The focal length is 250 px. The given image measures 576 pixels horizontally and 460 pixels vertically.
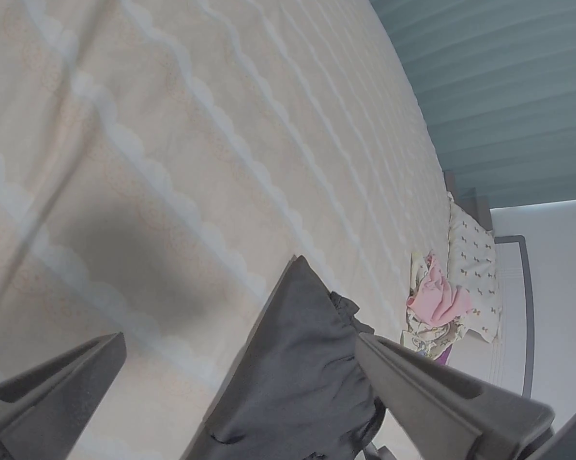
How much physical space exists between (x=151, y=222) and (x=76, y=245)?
4.7 centimetres

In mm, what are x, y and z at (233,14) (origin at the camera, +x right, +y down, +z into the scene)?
(-47, -226, 205)

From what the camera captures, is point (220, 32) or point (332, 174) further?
point (332, 174)

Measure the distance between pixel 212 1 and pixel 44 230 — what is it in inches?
10.03

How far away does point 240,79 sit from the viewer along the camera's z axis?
207 mm

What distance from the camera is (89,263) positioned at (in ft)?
0.355

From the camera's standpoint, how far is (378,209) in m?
0.435

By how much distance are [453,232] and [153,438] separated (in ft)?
4.835

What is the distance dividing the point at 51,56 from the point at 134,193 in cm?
10.2

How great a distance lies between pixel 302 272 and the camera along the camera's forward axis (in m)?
0.235

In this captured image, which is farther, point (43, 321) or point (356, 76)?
point (356, 76)

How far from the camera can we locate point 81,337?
100 mm

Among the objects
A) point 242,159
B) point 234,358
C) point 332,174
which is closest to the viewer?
point 234,358

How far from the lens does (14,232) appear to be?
0.251ft

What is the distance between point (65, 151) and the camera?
97 mm

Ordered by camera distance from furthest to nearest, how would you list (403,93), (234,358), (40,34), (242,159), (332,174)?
1. (403,93)
2. (332,174)
3. (242,159)
4. (234,358)
5. (40,34)

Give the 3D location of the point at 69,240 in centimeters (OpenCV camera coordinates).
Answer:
(-11.3, 0.7, 10.0)

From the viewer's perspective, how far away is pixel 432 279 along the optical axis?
1.919 ft

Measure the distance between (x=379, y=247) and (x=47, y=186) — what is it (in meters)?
0.436

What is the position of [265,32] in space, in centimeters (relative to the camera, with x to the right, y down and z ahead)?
(-1.7, -22.9, 24.3)

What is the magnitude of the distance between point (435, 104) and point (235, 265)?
5.460 feet

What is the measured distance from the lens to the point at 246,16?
0.725 feet

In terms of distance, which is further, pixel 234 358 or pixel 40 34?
pixel 234 358
